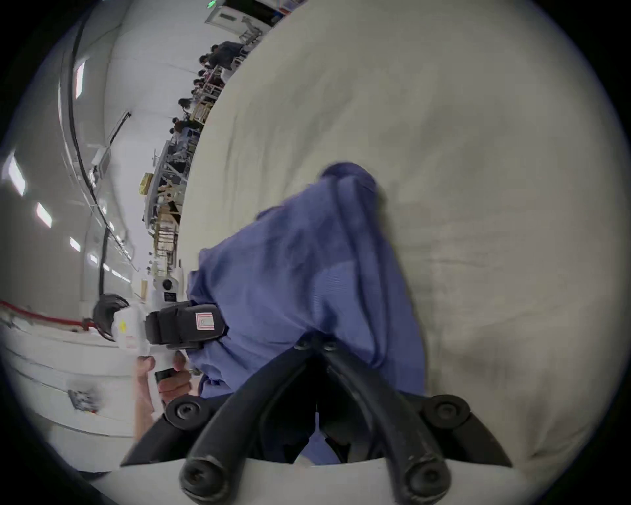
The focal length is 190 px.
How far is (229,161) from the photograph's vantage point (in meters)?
0.33

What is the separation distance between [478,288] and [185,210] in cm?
102.0

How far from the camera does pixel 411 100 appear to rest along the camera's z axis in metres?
0.10

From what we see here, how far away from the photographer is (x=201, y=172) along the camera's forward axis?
1.798 feet

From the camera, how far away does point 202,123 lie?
368.4 cm

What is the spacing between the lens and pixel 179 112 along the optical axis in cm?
430.0

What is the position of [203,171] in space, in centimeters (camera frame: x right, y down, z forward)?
(-38.2, -27.7, 52.3)

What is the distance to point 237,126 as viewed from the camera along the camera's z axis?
1.101 ft

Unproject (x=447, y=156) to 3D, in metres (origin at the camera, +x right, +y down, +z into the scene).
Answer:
(0.083, -0.060, 0.087)

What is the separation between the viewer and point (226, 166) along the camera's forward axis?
334mm

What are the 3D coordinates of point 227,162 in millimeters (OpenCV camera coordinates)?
(-184, -187, 333)

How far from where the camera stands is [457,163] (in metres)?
0.08

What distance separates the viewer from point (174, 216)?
3.32 meters
